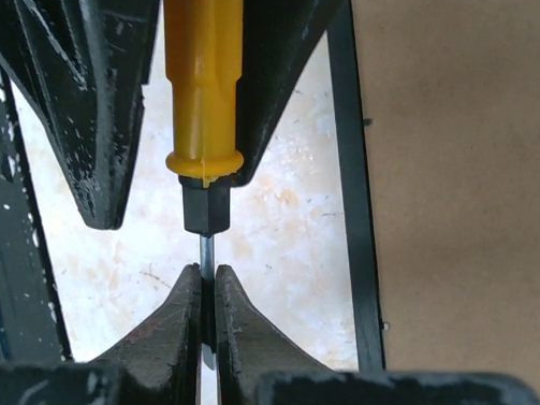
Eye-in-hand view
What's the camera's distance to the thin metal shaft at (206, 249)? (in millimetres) Roughly 125 millimetres.
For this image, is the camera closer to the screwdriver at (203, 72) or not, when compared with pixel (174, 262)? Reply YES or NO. YES.
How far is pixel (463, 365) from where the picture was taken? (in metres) Roughly 0.29 metres.
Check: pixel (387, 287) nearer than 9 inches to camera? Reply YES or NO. NO.
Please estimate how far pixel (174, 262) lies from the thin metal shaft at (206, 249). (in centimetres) Roughly 23 centimetres.
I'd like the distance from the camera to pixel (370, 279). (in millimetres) Roughly 298 millimetres.
